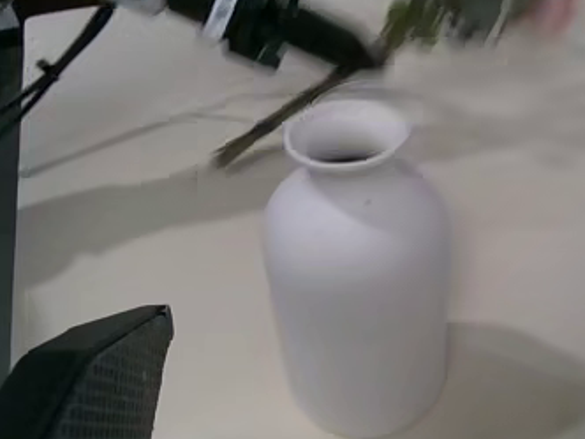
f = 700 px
deeper of the spot at (129, 233) and the spot at (441, 108): the spot at (441, 108)
distance camera to the spot at (46, 187): 19 inches
the spot at (175, 238) distance from lens: 17 inches
deeper of the spot at (570, 124) and the spot at (578, 383): the spot at (570, 124)
